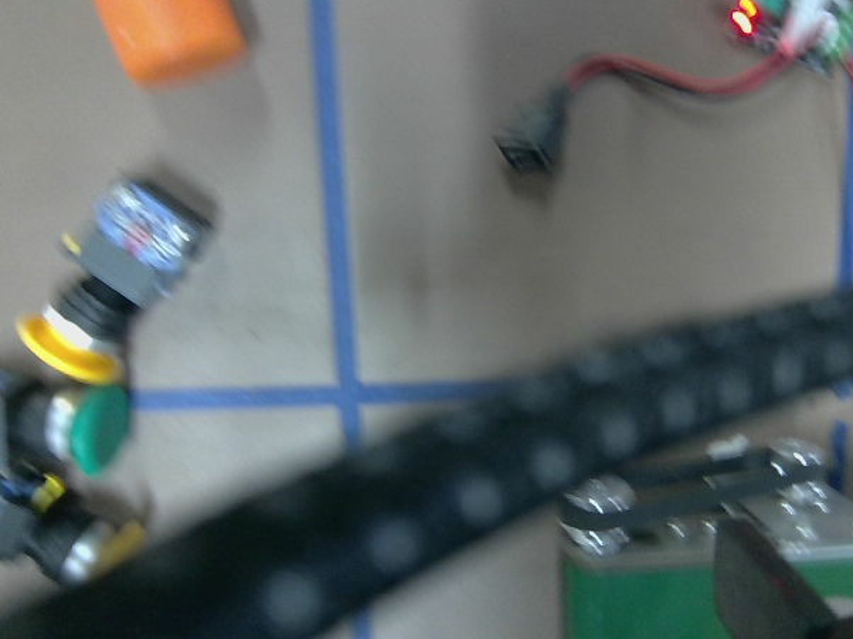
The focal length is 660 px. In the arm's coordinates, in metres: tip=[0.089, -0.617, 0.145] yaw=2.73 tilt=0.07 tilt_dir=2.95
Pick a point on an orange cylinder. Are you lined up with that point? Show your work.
Orange cylinder: pixel (187, 30)
Where the gripper would land: (463, 392)
Gap right in the image ≈ -0.110 m
Gap up in the image ≈ 0.159 m
Image right, in the arm's axes = (cos(yaw), sin(yaw)) = (cos(2.73), sin(2.73)) = (-0.916, 0.400)
Image up, in the arm's axes = (-sin(yaw), cos(yaw)) = (-0.400, -0.916)
Move = gap right × image right + gap up × image up = -0.110 × (-0.916, 0.400) + 0.159 × (-0.400, -0.916) = (0.037, -0.190) m
Target = tip + move = (0.089, -0.617) + (0.037, -0.190) = (0.126, -0.807) m
Distance to move = √(0.037² + (-0.190)²) = 0.194 m
Lined up (within 0.02 m)? 0.194 ≥ 0.02, so no
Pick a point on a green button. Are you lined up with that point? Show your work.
Green button: pixel (99, 432)
Where the gripper would land: (463, 392)
Gap right in the image ≈ -0.161 m
Gap up in the image ≈ -0.008 m
Image right, in the arm's axes = (cos(yaw), sin(yaw)) = (cos(2.73), sin(2.73)) = (-0.916, 0.400)
Image up, in the arm's axes = (-sin(yaw), cos(yaw)) = (-0.400, -0.916)
Move = gap right × image right + gap up × image up = -0.161 × (-0.916, 0.400) + (-0.008) × (-0.400, -0.916) = (0.151, -0.057) m
Target = tip + move = (0.089, -0.617) + (0.151, -0.057) = (0.240, -0.674) m
Distance to move = √(0.151² + (-0.057)²) = 0.161 m
Lined up (within 0.02 m)? 0.161 ≥ 0.02, so no
